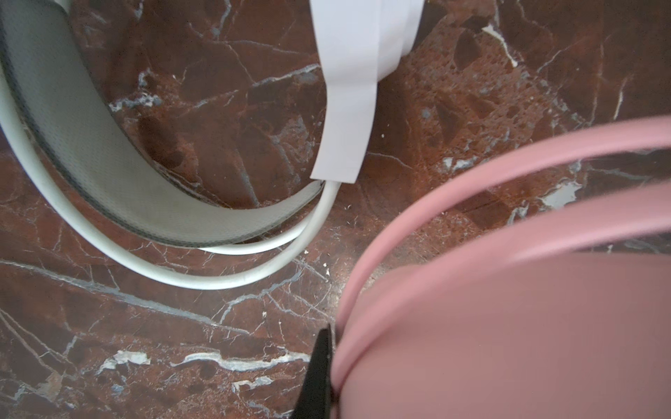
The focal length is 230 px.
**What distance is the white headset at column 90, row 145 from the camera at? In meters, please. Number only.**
0.126

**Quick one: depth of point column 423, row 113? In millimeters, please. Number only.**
140

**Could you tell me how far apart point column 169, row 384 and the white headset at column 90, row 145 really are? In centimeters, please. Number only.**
18.8

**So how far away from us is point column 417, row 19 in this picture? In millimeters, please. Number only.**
72

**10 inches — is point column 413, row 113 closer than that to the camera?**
Yes.

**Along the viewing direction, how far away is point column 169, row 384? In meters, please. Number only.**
0.201

